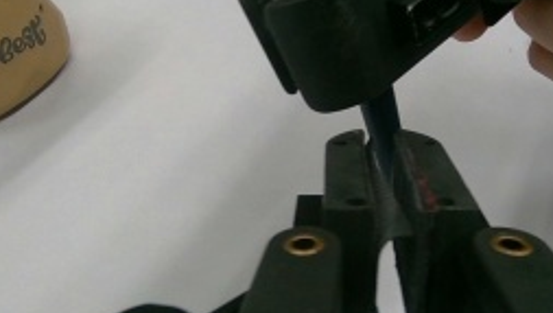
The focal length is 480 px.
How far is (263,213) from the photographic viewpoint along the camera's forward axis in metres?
0.213

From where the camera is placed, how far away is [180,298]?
18.9cm

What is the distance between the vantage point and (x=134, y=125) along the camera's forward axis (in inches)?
9.73

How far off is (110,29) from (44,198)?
0.123m

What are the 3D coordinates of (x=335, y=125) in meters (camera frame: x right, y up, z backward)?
(0.032, 0.016, -0.248)

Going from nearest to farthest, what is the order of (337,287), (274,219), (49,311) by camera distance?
(337,287) < (49,311) < (274,219)

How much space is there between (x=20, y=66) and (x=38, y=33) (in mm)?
18

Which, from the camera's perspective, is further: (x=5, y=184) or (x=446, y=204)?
(x=5, y=184)

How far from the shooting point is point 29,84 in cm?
24.9

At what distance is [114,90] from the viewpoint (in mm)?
263

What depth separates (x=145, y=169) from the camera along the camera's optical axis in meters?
0.229

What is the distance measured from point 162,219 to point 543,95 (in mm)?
222

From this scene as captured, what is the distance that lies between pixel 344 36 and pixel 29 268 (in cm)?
17.4

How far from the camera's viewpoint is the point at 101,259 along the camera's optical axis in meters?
0.200

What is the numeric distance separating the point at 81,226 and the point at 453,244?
0.571 ft

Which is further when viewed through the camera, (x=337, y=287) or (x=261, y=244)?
(x=261, y=244)

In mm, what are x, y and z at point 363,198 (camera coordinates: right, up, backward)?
(15, -7, -81)

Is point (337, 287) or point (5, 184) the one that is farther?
point (5, 184)

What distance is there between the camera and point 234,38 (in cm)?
29.4

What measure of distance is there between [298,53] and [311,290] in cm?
3.8

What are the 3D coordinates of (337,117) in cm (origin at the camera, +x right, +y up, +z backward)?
(3.3, 2.1, -25.2)

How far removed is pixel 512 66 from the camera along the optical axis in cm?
28.0

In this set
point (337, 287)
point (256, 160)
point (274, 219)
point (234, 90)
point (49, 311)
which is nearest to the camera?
point (337, 287)
